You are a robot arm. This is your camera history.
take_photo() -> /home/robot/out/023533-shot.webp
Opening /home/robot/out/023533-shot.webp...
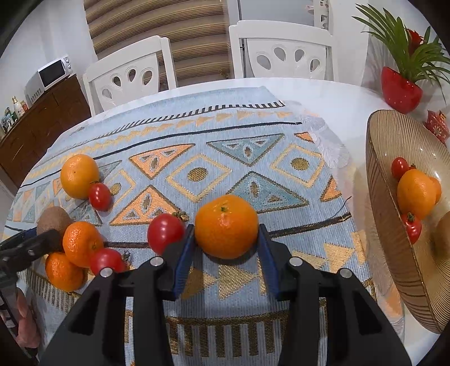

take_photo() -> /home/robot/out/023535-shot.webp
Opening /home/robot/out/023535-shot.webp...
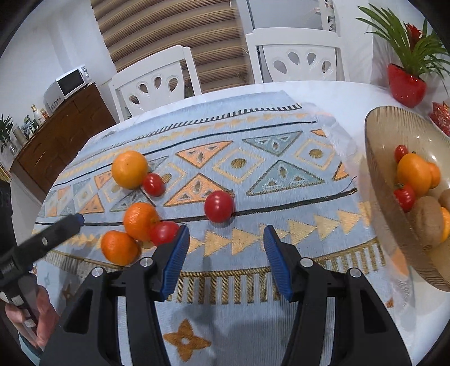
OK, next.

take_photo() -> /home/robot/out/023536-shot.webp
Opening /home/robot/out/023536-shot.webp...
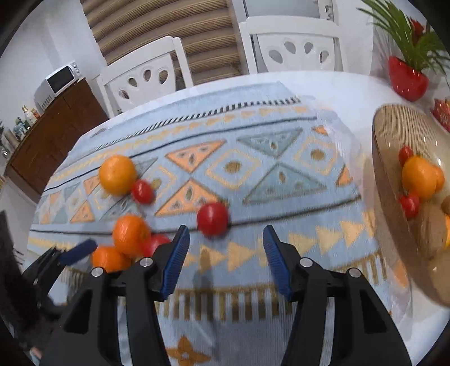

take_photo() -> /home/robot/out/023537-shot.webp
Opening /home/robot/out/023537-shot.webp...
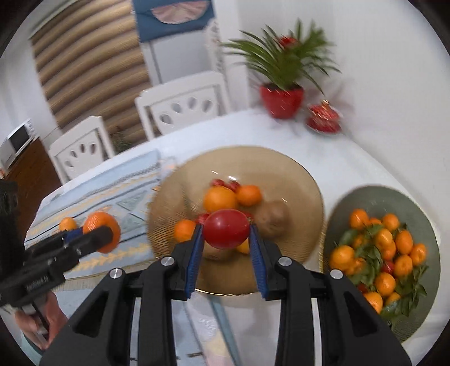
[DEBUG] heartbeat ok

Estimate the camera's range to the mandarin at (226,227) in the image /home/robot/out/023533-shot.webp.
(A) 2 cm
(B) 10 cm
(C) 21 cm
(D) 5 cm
(B) 10 cm
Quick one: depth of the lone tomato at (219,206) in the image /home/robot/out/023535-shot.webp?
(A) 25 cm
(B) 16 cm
(B) 16 cm
